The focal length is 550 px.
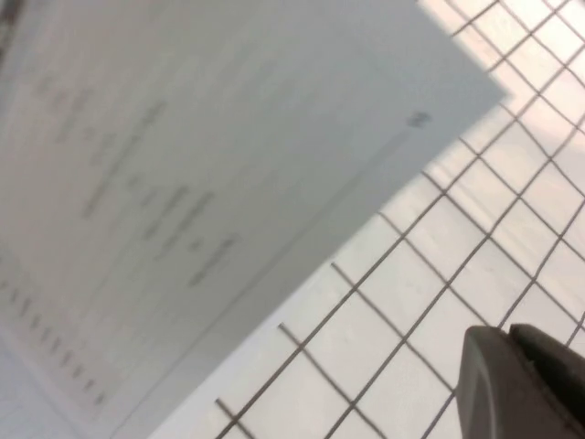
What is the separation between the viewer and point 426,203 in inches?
14.99

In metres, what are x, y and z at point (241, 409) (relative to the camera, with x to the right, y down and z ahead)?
(-0.025, 0.097, 0.293)

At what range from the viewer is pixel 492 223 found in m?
0.399

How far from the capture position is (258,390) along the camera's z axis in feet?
0.986

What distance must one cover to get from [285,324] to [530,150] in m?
0.256

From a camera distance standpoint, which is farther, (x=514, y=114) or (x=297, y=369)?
(x=514, y=114)

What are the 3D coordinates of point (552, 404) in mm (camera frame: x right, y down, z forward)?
(39, 26, 82)

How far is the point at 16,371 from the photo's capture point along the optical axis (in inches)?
10.17

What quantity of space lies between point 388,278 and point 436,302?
38mm

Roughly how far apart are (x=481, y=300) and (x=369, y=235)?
3.54 inches

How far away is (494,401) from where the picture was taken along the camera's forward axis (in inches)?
3.38

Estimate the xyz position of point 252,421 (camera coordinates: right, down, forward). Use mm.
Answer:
(-19, 103, 293)

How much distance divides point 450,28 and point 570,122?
130 millimetres

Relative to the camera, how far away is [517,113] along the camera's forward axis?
0.448m

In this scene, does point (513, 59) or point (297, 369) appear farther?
point (513, 59)

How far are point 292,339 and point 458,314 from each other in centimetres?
11.6

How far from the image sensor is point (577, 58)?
0.504 meters

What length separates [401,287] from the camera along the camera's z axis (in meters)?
0.350

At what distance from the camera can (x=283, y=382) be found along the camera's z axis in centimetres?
30.7

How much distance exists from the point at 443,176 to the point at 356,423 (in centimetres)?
18.3
